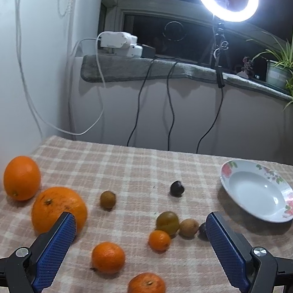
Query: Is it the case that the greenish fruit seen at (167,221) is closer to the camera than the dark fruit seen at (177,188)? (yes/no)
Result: Yes.
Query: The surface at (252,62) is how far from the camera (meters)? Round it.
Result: 1.06
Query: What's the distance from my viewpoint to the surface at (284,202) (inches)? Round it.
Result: 11
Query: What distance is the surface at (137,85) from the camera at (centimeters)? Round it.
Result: 53
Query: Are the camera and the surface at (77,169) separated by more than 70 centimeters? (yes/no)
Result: No.
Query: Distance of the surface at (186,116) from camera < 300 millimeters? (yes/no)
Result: No.
